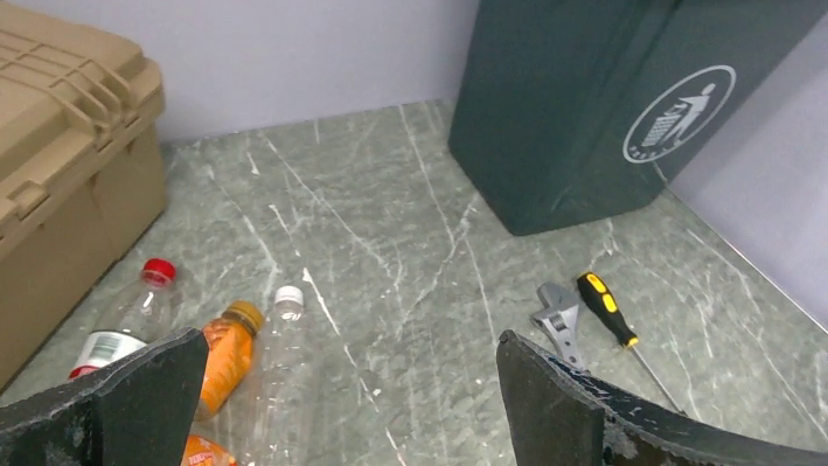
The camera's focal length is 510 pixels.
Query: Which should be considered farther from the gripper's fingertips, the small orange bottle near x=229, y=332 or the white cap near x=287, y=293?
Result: white cap
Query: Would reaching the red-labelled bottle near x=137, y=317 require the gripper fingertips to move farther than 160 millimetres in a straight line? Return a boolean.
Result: True
